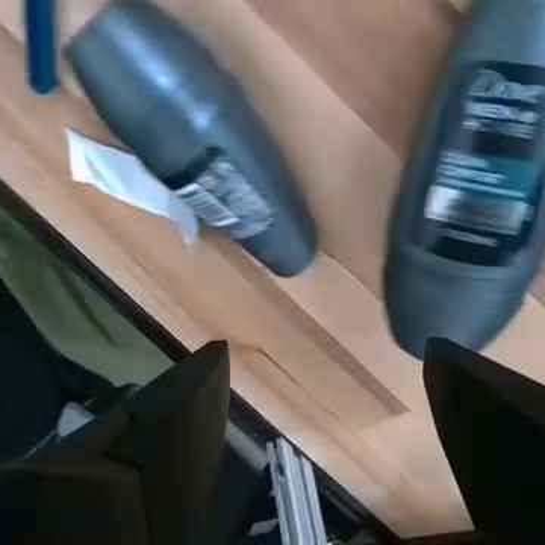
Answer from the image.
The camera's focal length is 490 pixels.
1. How far does the TCP still need to travel forward to reach the level of the dark grey deodorant stick at pixel column 483, row 167? In metres, please. Reply in plain English.
Counting only the direction the gripper points, the dark grey deodorant stick at pixel column 483, row 167 is ahead of the jaw tips by 0.031 meters.
2. Shift the hand to face the dark grey deodorant stick at pixel column 483, row 167: how much over and up or down? In metres, please. Reply in plain English.
Pointing the fingers straight at the dark grey deodorant stick at pixel column 483, row 167 calls for a shift of 0.039 meters to the right and 0.037 meters up.
